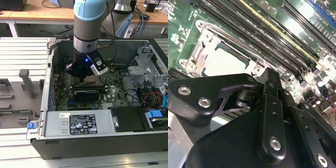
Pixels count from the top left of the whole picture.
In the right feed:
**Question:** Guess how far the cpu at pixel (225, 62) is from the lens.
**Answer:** I'd estimate 17.0 centimeters.

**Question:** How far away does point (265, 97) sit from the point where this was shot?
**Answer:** 9.5 centimeters.

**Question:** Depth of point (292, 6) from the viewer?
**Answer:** That's 13.1 centimeters.

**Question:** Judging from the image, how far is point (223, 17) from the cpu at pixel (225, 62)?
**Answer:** They're about 5.1 centimeters apart.

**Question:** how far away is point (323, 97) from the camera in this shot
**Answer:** Looks like 19.0 centimeters.

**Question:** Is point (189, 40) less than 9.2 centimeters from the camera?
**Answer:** no

